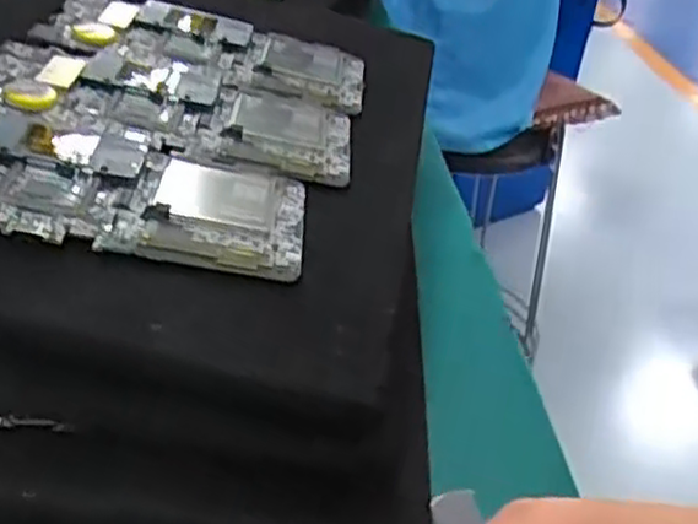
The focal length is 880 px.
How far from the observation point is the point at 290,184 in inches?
13.30

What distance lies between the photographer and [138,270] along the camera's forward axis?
10.88 inches

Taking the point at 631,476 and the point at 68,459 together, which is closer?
the point at 68,459

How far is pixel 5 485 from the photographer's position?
0.25 metres

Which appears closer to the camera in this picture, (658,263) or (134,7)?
(134,7)

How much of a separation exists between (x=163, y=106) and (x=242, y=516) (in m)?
0.18

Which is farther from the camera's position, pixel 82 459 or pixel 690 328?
pixel 690 328

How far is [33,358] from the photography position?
254mm

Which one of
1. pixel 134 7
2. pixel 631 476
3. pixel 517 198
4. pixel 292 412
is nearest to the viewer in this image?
pixel 292 412

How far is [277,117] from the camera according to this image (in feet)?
1.25

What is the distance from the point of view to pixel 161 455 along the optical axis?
25.8 cm

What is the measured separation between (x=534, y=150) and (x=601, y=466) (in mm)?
1360

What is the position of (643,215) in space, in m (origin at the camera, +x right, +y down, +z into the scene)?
(0.670, -0.106, 1.999)

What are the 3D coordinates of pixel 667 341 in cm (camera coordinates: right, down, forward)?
(80.2, 20.0, 221.5)

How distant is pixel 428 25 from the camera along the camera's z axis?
1.02m

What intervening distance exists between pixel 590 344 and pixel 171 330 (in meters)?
2.05

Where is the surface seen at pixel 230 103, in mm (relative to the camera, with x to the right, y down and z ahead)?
(-52, -69, 383)

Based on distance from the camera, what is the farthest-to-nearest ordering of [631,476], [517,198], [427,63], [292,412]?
1. [631,476]
2. [517,198]
3. [427,63]
4. [292,412]

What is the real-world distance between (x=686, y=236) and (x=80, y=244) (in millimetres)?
1972

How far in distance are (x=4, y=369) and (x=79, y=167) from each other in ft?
0.27

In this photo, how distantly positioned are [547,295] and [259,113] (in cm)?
181.1

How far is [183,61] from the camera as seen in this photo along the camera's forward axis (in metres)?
0.41

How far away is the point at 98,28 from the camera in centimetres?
40.6
